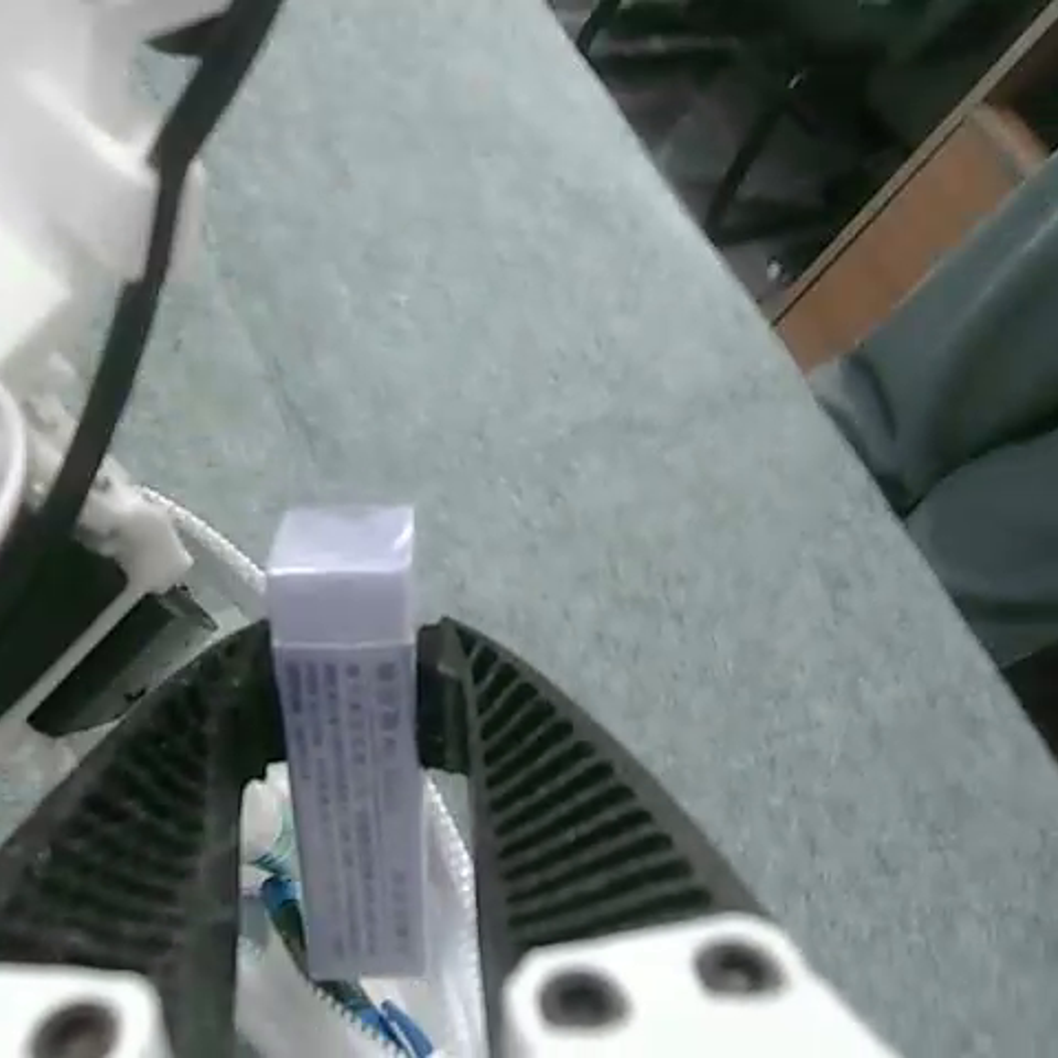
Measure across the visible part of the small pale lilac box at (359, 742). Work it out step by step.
Actual size ≈ 1.7 cm
Edge pixels: (284, 745), (414, 740)
Size in pixels = √((414 − 284)² + (745 − 740)²) = 130 px
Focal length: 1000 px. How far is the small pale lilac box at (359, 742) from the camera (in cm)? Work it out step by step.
Distance from the camera = focal length × actual size ÷ size in pixels = 1000 × 1.7 ÷ 130 = 13.1 cm
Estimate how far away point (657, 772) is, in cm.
39.7
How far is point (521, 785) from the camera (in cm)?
10.7
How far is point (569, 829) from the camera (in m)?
0.10
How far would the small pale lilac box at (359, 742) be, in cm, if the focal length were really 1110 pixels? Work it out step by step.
Distance from the camera = focal length × actual size ÷ size in pixels = 1110 × 1.7 ÷ 130 = 14.5 cm
